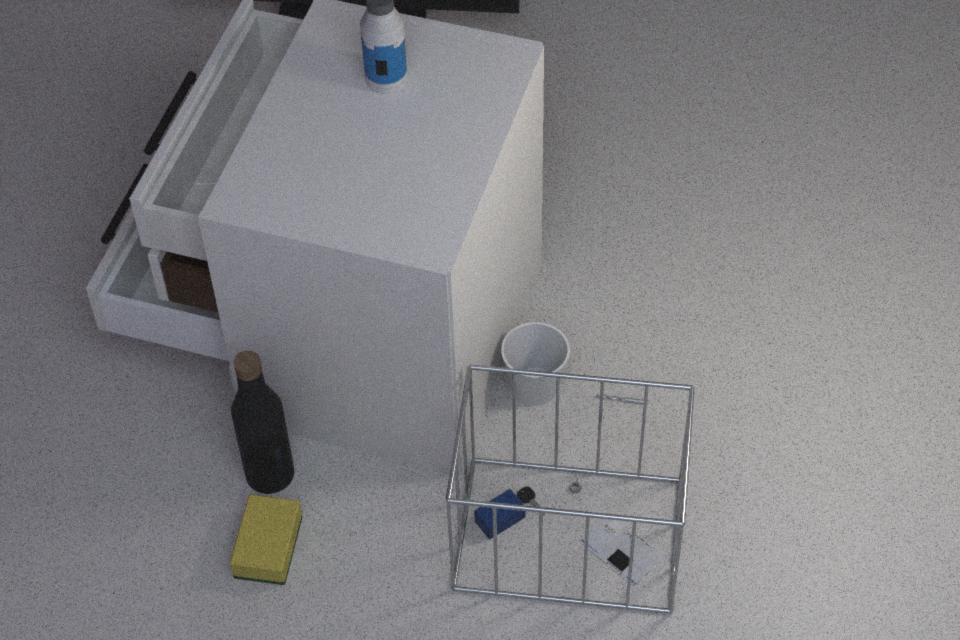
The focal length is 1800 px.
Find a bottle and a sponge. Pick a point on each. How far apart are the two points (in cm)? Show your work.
Bottle: at (383, 47), depth ≈ 198.8 cm
Sponge: at (266, 539), depth ≈ 210.2 cm
Gap in the image plane ≈ 57.4 cm
Depth gap = 210.2 − 198.8 = 11.4 cm
Straight-line distance = √(gap in the image plane² + depth gap²) = √(57.4² + 11.4²) = 58.5 cm
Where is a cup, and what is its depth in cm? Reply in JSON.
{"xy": [536, 355], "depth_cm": 226.9}
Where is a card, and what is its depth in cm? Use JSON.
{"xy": [616, 550], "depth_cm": 212.4}
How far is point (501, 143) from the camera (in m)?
2.00
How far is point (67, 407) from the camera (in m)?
2.27
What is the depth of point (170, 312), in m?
2.13
